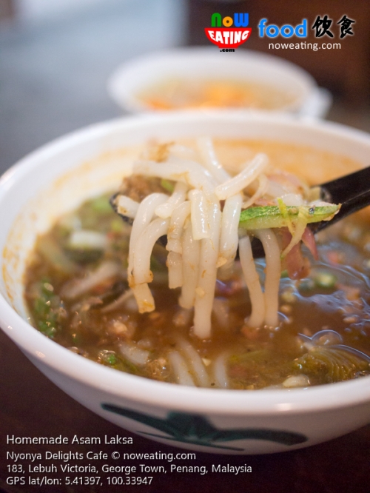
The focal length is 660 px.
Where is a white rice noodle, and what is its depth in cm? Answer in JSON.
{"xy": [207, 274], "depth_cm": 23.4}
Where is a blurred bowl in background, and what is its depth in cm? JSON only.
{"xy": [216, 83], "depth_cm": 45.6}
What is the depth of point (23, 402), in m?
0.23
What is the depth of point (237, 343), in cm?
24.3
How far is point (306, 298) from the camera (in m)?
0.26
